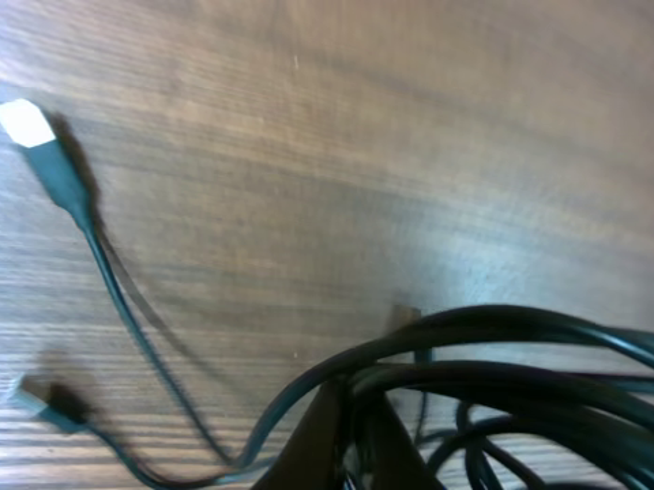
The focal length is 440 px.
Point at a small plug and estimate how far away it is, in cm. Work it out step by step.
Pixel: (51, 400)
Opposite edges: (13, 382), (87, 420)
Apparent span = √((87 - 13)² + (420 - 382)²) = 83 px
Actual span ≈ 3.2 cm
Depth = focal length · actual span / apparent span = 440 · 3.2 / 83 = 17.0 cm
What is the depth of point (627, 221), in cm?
30.6
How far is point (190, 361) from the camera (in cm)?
19.8
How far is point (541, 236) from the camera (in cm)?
27.6
